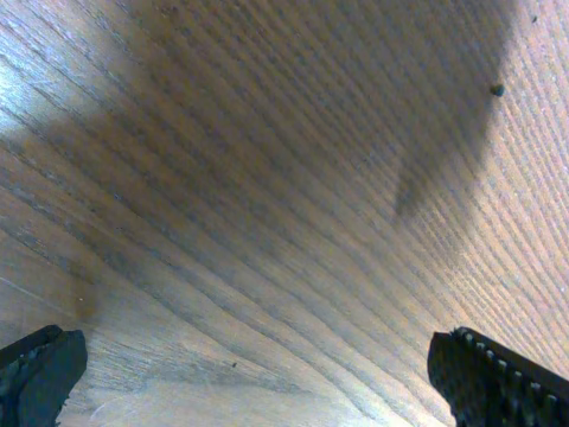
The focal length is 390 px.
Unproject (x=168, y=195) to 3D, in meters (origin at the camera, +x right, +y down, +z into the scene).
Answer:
(-0.030, -0.005, 0.097)

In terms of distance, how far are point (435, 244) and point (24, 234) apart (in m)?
0.128

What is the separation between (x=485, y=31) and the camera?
0.382 ft

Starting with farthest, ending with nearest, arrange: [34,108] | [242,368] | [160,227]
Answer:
1. [242,368]
2. [160,227]
3. [34,108]

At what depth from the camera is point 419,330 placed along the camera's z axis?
0.514 ft

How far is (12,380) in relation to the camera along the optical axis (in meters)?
0.071

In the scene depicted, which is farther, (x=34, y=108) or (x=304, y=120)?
(x=304, y=120)

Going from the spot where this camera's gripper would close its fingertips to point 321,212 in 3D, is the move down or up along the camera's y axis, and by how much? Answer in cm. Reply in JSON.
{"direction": "up", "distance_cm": 3.4}

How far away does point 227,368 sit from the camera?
4.96 inches

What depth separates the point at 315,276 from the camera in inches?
4.96

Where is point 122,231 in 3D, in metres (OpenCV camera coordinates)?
(-0.042, 0.005, 0.096)

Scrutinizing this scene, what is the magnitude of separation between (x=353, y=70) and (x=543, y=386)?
0.081 m

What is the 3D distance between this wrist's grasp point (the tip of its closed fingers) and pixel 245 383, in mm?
45

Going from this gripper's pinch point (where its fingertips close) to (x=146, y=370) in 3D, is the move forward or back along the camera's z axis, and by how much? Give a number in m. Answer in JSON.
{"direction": "forward", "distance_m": 0.019}

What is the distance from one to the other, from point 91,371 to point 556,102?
0.573 ft

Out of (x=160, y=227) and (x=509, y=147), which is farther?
(x=509, y=147)

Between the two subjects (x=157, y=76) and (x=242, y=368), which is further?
(x=242, y=368)

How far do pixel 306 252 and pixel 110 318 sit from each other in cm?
6.0

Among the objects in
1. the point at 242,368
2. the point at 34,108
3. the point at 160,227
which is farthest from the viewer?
the point at 242,368

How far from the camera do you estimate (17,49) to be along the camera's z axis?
74mm

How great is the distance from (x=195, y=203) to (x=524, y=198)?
12.5cm

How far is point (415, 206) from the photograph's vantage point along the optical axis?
0.131m

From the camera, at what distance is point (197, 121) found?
0.093 m

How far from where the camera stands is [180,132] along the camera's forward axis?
93 mm

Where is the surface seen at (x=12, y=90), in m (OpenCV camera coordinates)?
(-0.057, -0.026, 0.076)

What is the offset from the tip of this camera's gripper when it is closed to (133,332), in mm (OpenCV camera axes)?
(-36, 0, 13)

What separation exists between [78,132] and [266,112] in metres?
0.045
